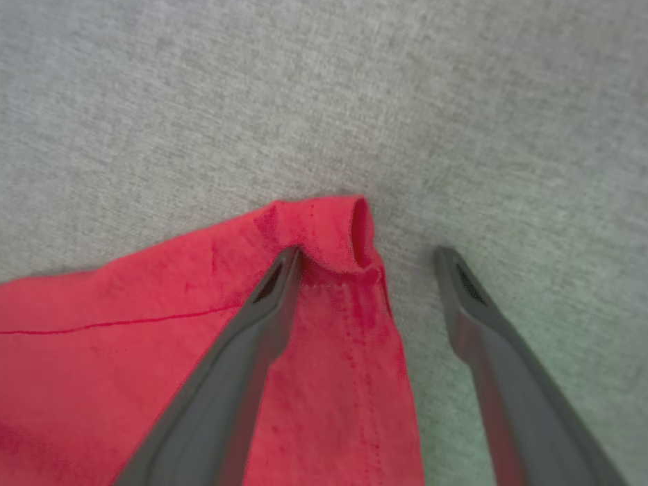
From the lens, pixel (183,180) is about 10.3 centimeters away.
Of pixel (631,365) and pixel (169,334), the one sitting further away is pixel (169,334).
Along the camera's viewing axis, the garment at (94,380) is 12.6 centimeters out.
The camera is separated from pixel (361,251) by 9.2 centimeters.
Relative to the camera, pixel (217,292) sits at a depth of 10.9 centimeters.
